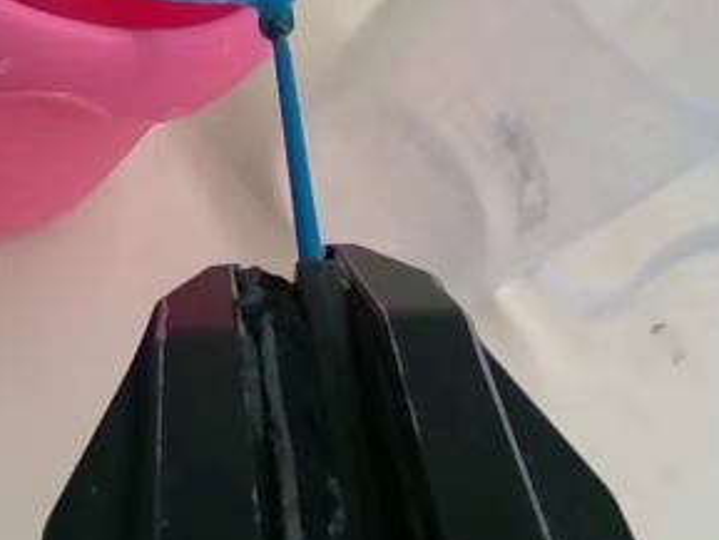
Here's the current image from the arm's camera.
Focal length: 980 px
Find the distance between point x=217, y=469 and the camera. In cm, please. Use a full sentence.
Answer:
Relative to the camera, point x=217, y=469 sits at a depth of 6.2 centimeters.
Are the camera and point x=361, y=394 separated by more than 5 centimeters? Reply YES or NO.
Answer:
YES
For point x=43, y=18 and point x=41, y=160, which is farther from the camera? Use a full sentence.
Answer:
Comparing point x=43, y=18 with point x=41, y=160, the object at greater depth is point x=41, y=160.
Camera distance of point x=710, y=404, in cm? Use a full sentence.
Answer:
Measured from the camera, point x=710, y=404 is 33.1 centimeters away.
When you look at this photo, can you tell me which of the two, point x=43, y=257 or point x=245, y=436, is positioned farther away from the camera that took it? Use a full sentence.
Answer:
From the camera's viewpoint, the farther of point x=43, y=257 and point x=245, y=436 is point x=43, y=257.
